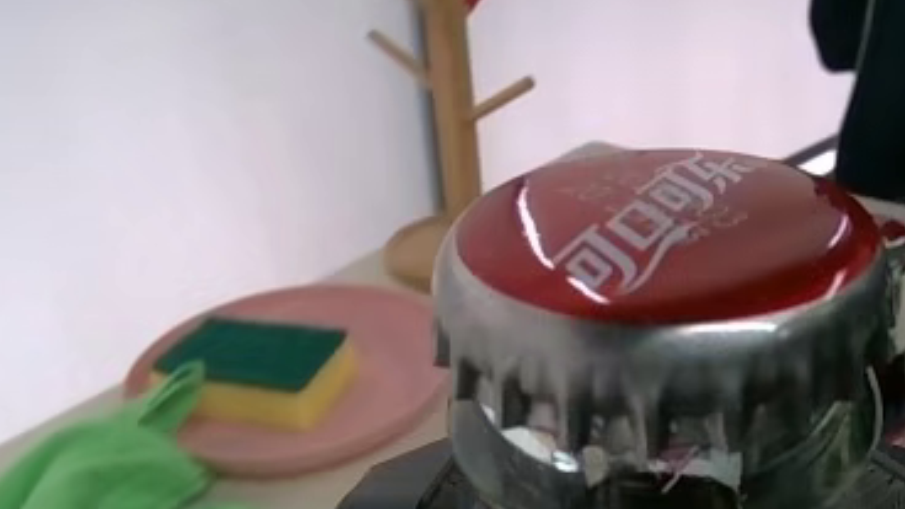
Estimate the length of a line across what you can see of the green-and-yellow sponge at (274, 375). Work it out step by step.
Real size ≈ 11.3 cm
Edges: (156, 364), (349, 382)
Size in pixels = sqrt((349 - 156)^2 + (382 - 364)^2) = 194 px
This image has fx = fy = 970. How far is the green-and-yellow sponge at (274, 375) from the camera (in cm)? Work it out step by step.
Depth = focal length * real size / size in pixels = 970 * 11.3 / 194 = 56.5 cm
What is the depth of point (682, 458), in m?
0.06
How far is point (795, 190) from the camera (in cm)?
7.4
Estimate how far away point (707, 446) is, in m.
0.06
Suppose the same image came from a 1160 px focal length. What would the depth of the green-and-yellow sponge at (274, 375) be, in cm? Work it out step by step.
Depth = focal length * real size / size in pixels = 1160 * 11.3 / 194 = 67.6 cm
